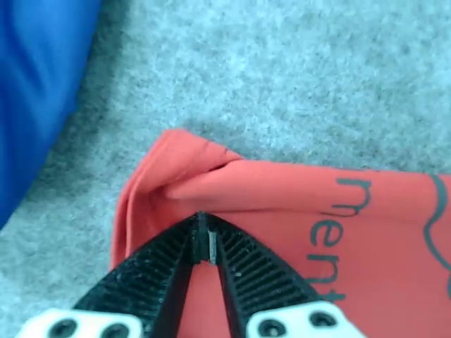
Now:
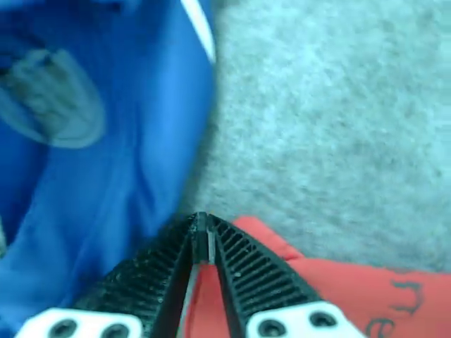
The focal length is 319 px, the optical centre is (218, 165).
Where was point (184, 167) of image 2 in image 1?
[81, 38]
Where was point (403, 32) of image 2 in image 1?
out of view
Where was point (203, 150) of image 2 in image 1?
[116, 28]
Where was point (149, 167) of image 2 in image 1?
[27, 33]
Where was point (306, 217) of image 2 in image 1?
[247, 111]
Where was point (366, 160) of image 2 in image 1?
[319, 37]
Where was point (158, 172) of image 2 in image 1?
[42, 41]
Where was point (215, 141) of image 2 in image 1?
[130, 15]
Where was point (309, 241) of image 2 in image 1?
[251, 139]
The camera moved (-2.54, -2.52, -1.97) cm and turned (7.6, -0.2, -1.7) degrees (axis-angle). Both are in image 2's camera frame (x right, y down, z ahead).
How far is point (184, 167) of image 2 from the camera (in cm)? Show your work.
In image 1: (81, 38)
Lens distortion: small
Corrected for the turn = (81, 38) rotated by (-7.6, 0.2, 1.7) degrees = (91, 81)
Disparity in x = 91 − 184 = -93 px
Pixels from centre = 91 − 218 = -127 px
Depth = (focal length × move right − pixels from centre × move ahead) / disparity = (319 × (-2.54) − (-127) × (-1.97)) / (-93) = (-810.26 − 250.19) / (-93) = -1060.45 / (-93) = 11.4 cm
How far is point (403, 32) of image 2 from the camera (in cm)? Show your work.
In image 1: out of view, so can't triangulate
Depth ≈ 12.8 cm
